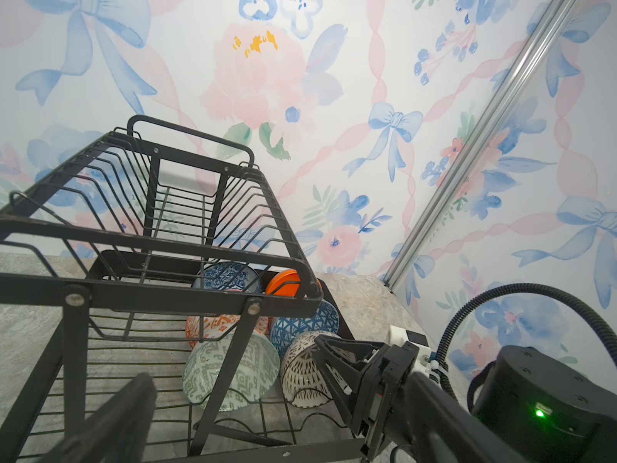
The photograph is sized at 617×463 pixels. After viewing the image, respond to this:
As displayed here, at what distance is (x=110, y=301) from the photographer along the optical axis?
128 millimetres

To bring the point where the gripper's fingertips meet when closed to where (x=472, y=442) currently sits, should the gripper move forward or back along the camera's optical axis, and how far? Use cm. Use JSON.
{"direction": "back", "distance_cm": 2.5}

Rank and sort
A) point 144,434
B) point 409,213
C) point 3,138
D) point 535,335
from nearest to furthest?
1. point 144,434
2. point 3,138
3. point 535,335
4. point 409,213

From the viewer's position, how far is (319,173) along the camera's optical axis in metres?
0.586

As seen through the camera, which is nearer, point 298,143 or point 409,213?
point 298,143

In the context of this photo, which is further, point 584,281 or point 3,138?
point 584,281

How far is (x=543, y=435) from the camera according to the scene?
0.586ft

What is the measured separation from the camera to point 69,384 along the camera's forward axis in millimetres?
143

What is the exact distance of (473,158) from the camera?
2.310 feet

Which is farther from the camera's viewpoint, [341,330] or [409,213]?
[409,213]

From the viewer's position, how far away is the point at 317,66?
0.479 meters

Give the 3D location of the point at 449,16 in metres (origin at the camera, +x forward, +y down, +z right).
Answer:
(0.535, -0.382, 0.262)

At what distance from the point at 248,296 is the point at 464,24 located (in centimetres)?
66.9

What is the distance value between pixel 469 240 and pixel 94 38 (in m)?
0.833

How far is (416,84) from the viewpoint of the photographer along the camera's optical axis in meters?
0.578

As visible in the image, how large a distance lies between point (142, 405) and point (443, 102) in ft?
2.391

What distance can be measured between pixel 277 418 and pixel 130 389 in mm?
315

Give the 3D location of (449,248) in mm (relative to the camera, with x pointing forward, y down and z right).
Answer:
(741, 45, 373)

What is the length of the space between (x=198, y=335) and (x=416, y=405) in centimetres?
31.9

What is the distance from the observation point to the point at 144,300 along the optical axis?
0.443ft

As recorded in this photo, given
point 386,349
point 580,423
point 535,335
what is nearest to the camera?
point 580,423

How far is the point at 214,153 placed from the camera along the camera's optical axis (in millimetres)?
471

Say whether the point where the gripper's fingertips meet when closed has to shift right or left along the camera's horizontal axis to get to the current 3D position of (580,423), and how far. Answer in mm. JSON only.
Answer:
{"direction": "right", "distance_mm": 174}

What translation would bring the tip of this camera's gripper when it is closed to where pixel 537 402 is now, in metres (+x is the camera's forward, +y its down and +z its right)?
(0.089, 0.049, 0.157)

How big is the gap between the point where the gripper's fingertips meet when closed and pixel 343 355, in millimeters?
232

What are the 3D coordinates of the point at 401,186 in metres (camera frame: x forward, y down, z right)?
(0.703, -0.108, 0.234)

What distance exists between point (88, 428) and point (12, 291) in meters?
0.103
